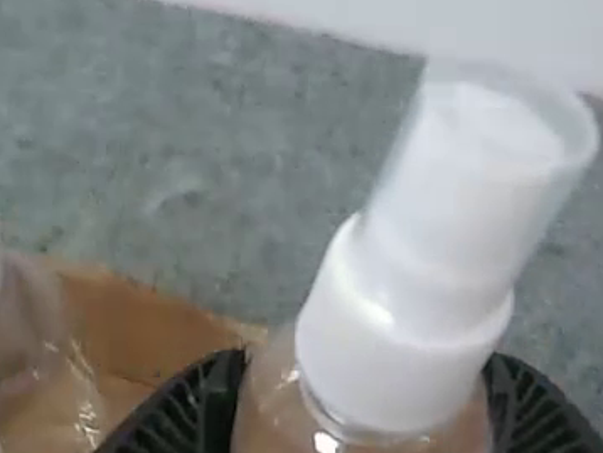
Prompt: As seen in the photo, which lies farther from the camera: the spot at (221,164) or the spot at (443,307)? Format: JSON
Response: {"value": "spot at (221,164)"}

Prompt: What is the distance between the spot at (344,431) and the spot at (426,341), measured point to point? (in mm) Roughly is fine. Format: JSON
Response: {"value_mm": 22}

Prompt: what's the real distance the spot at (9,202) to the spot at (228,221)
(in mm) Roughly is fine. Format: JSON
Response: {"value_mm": 84}

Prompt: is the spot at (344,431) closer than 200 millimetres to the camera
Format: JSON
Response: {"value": true}

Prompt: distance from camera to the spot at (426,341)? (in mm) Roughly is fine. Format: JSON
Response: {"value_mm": 105}

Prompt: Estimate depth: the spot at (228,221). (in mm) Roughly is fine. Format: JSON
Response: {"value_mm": 312}

